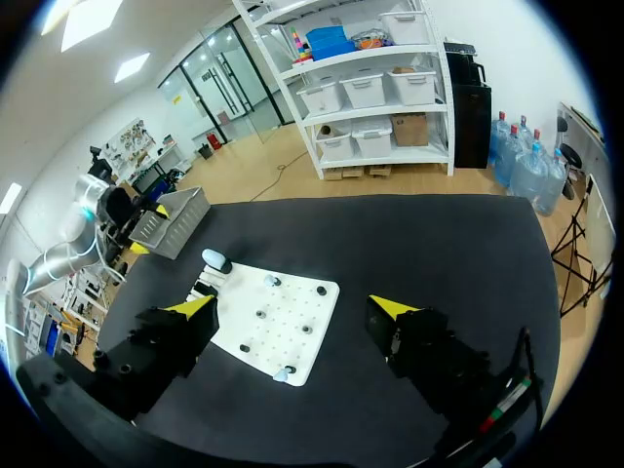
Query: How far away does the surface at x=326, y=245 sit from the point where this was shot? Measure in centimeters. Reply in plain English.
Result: I'd estimate 35.2 cm.
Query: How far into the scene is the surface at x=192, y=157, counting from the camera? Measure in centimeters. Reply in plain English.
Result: Roughly 429.0 cm.
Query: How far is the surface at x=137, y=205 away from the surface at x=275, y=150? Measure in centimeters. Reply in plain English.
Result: roughly 262.1 cm
